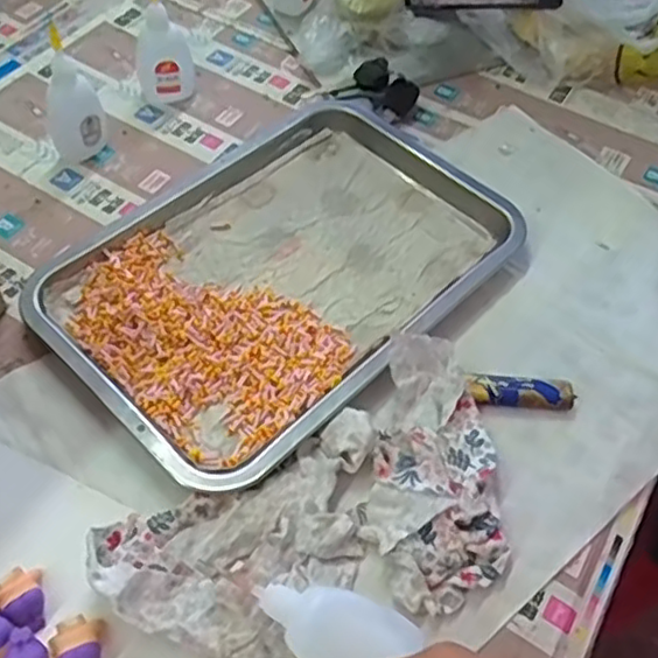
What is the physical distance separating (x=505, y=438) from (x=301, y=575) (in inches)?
5.85

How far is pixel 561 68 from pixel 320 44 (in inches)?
8.51

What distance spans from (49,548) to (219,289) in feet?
0.63

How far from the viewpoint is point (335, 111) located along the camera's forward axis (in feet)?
1.97

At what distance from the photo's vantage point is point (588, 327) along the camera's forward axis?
19.84 inches

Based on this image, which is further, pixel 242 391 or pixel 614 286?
pixel 614 286

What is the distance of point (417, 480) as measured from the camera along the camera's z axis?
41.6 cm

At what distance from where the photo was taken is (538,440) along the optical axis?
1.482ft

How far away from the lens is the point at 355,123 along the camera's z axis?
596mm

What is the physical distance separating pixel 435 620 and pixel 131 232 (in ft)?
1.06

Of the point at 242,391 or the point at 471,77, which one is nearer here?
the point at 242,391

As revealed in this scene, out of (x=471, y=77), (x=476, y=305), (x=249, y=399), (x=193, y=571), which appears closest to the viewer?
(x=193, y=571)

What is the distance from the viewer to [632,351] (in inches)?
19.35

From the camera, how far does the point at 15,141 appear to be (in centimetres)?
58.7

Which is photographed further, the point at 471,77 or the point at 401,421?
the point at 471,77

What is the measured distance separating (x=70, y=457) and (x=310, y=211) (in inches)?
9.72

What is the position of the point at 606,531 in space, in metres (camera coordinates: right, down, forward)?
(0.158, 0.115, 0.424)

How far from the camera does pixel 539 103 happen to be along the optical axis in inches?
25.42

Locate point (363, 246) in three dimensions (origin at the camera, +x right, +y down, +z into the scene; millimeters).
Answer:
(25, -60, 538)

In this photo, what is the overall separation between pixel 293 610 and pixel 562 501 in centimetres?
17.0

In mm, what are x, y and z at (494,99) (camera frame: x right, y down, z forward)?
(144, -200, 645)

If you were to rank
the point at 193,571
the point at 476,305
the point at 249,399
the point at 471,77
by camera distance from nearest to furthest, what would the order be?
the point at 193,571 < the point at 249,399 < the point at 476,305 < the point at 471,77

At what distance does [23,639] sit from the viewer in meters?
0.35
